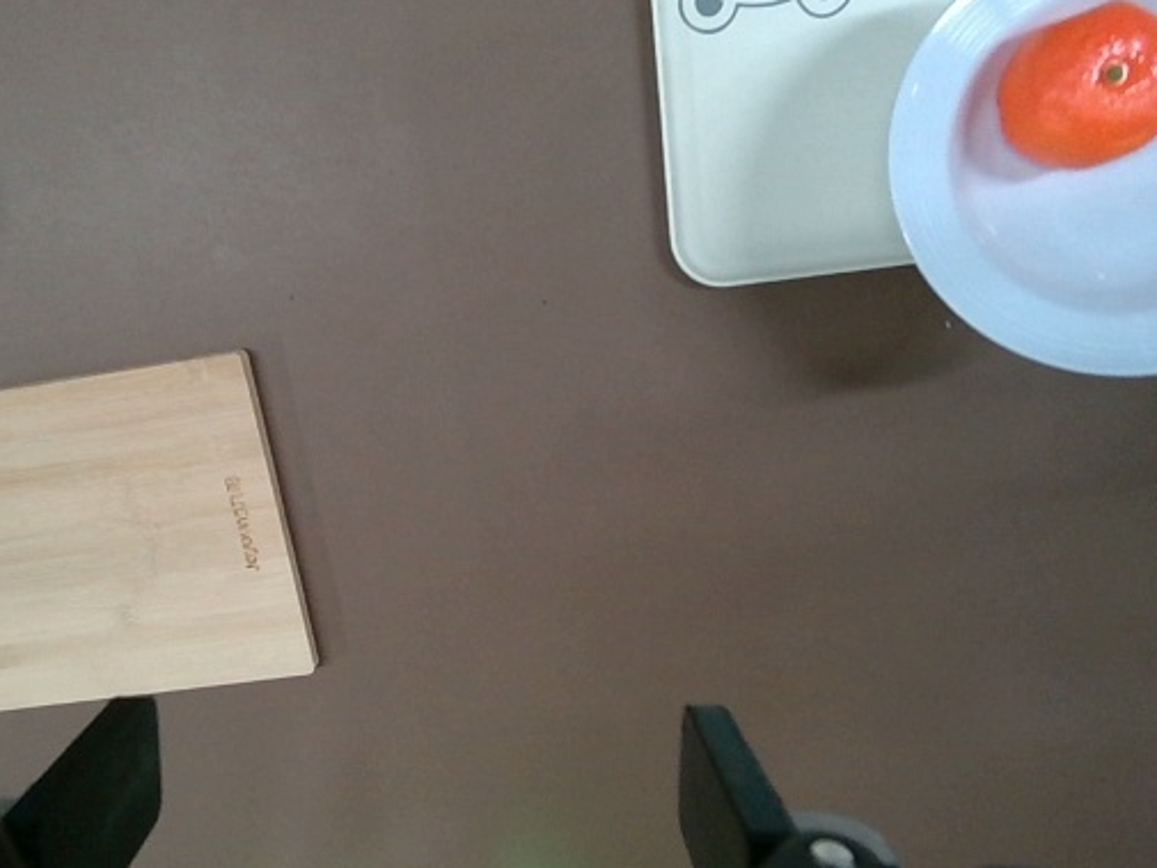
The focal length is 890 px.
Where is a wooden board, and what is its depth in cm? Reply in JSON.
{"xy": [106, 537], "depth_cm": 62.7}
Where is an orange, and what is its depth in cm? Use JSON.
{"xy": [1093, 83], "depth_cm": 44.0}
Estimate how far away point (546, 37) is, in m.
0.548
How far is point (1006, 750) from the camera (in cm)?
64.6
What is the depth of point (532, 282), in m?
0.584
